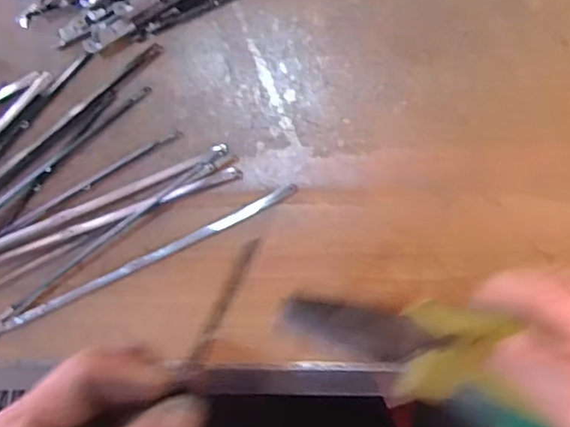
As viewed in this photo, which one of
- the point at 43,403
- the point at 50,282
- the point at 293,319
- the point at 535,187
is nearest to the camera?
the point at 293,319

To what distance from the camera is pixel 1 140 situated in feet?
1.03

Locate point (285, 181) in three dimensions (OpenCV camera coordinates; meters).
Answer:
(0.001, -0.016, 0.283)

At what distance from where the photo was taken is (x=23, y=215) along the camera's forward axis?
1.028ft

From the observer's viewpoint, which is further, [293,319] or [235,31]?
[235,31]

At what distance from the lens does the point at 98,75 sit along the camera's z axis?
30.3 cm

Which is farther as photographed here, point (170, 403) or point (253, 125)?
point (253, 125)

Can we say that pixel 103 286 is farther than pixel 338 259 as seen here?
Yes

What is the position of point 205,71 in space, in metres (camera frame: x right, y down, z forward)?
(-0.040, -0.072, 0.288)

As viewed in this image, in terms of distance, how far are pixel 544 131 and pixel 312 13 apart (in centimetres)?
12.5

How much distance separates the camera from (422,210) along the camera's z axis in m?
0.27

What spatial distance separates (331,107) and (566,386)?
164mm

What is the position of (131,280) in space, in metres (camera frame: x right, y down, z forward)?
(-0.082, 0.036, 0.306)

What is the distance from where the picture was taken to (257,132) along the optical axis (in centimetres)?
28.5

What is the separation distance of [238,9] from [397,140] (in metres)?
0.10

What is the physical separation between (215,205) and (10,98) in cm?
12.6

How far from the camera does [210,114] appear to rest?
0.29 metres

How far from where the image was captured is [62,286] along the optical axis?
31.5 cm

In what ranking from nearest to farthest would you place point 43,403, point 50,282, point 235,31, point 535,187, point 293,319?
point 293,319 < point 43,403 < point 535,187 < point 235,31 < point 50,282

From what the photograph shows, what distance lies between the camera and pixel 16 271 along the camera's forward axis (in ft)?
1.03

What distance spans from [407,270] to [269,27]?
0.455 feet

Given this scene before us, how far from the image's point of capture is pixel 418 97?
0.873 ft

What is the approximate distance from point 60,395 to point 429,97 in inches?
7.94
